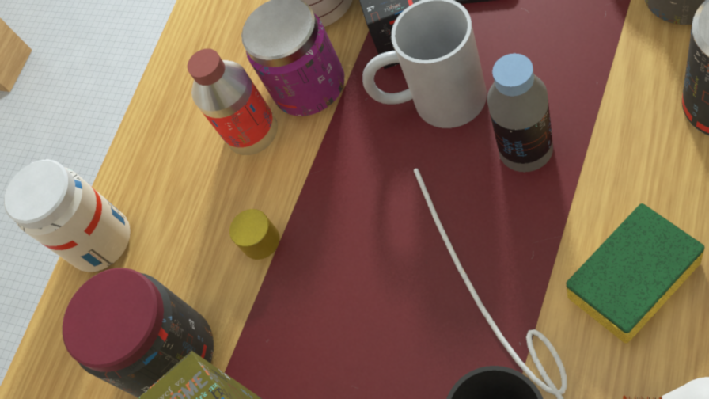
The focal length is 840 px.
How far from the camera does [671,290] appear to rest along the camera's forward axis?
62.8 centimetres

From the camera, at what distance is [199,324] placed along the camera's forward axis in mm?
701

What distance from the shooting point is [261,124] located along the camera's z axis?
78.3 centimetres

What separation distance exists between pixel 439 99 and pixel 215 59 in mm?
196

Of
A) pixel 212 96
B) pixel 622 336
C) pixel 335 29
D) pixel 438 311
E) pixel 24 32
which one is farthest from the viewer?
pixel 24 32

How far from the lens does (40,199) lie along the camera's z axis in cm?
70.7

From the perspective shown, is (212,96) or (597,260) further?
(212,96)

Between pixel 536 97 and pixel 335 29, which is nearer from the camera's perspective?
pixel 536 97

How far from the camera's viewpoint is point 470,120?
2.494 feet

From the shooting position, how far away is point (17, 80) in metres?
2.003

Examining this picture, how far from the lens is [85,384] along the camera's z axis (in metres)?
0.743

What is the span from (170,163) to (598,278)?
0.428 meters

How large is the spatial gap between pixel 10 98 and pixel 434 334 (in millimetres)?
1611

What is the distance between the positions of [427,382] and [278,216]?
0.211 metres

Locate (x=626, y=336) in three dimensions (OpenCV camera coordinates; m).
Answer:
(0.202, 0.102, 0.621)

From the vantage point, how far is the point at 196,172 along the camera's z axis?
2.677 ft

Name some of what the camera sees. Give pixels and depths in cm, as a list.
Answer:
- mug (440, 80): 69.7 cm
- bottle (231, 103): 73.8 cm
- jar (66, 215): 71.4 cm

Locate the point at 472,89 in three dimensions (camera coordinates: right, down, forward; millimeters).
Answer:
(102, -95, 727)
